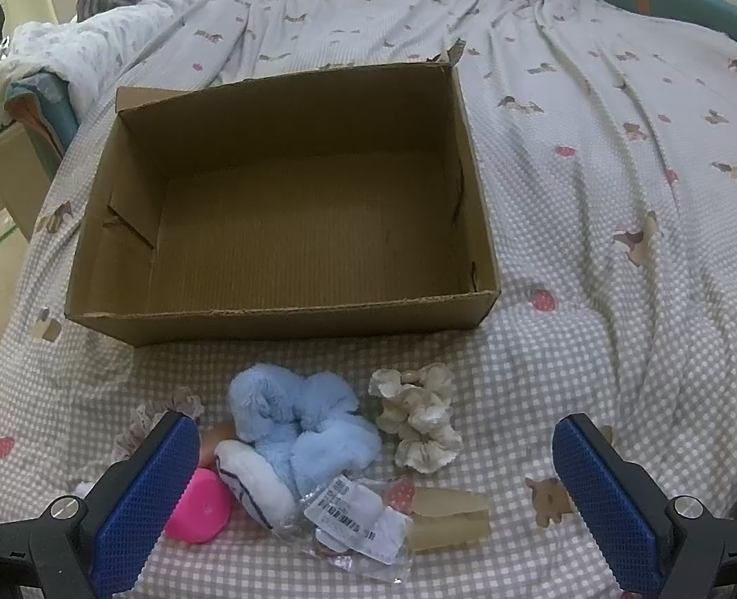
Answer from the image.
Guess how far pixel (436,318) is from the lens. Roughly is fine. Reply in plain English.

About 263 mm.

the depth at pixel (341,302)? Roughly is fine. Reply in plain English.

It's 329 mm away.

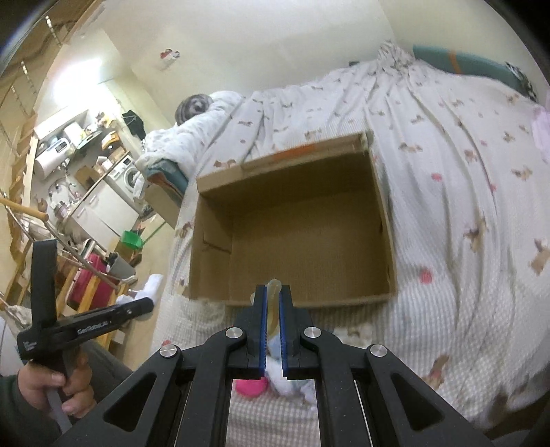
Guess how far pixel (177,80) is from the lens. Roughly is fine. Reply in plain English.

About 1302 mm.

the depth at pixel (187,107)? Roughly is fine. Reply in plain English.

It's 940 mm away.

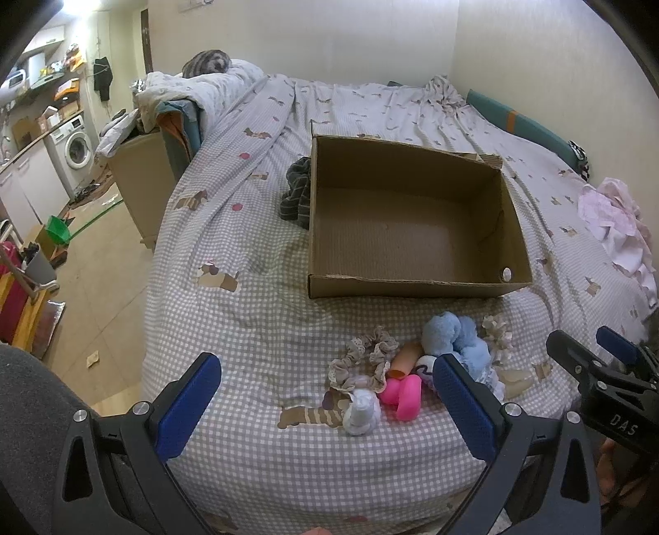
Guess how far pixel (440,196) is from the lens. Roughly is fine. Reply in plain English.

About 386 mm.

the depth at pixel (202,332)? Roughly is fine. Reply in plain English.

It's 272 mm away.

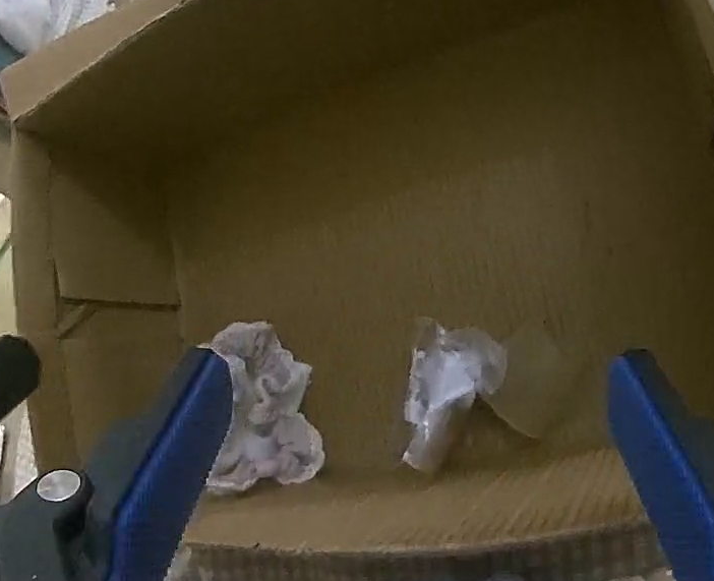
Guess how far pixel (577,269) is from the lens. Roughly is fine. Reply in plain English.

About 231 mm.

the depth at pixel (493,472)? Roughly is fine. Reply in plain English.

It's 226 mm away.

